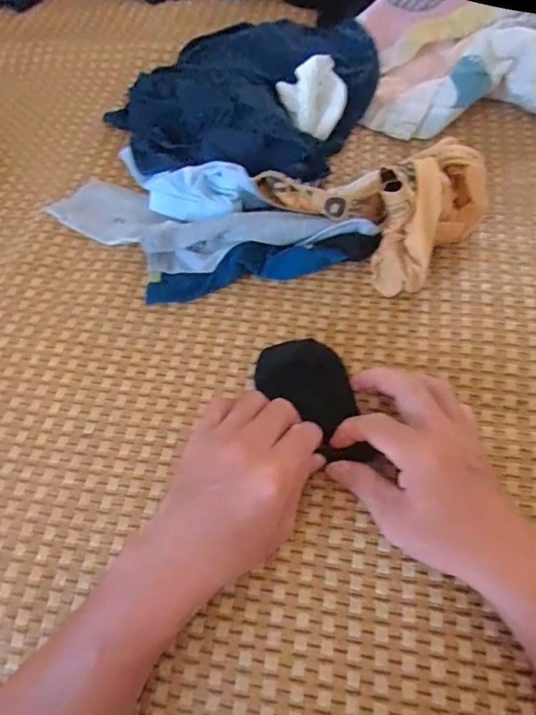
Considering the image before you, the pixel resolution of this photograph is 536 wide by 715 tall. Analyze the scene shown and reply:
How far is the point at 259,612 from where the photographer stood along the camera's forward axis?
13.10 inches

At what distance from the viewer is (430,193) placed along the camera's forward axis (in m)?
0.416

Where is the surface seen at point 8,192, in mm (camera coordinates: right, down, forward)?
(-311, -198, 557)

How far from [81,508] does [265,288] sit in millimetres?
256

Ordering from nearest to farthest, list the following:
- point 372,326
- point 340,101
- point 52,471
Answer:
point 52,471
point 372,326
point 340,101

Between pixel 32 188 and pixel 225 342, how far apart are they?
0.334 m

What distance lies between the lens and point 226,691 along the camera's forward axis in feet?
1.031

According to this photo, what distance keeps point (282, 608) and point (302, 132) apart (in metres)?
0.466

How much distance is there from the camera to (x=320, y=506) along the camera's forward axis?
0.370m

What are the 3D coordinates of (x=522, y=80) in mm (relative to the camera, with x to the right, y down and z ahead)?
(292, -317, 532)

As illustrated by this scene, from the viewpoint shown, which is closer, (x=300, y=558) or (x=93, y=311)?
(x=300, y=558)

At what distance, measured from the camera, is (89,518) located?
37.1 cm

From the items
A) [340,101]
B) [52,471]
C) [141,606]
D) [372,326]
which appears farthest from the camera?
[340,101]

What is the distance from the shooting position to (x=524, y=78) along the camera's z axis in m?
0.530

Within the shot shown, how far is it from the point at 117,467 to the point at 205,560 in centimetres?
13.2

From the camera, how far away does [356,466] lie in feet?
1.168

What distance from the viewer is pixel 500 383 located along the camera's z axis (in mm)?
399

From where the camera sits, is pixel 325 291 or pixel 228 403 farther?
pixel 325 291

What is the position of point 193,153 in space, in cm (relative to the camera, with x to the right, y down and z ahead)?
(-8.1, -22.3, 50.9)

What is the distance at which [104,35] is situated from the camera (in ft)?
2.216

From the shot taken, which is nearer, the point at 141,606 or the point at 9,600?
the point at 141,606

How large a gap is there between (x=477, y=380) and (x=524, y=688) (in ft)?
0.718

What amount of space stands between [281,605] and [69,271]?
37.9 cm
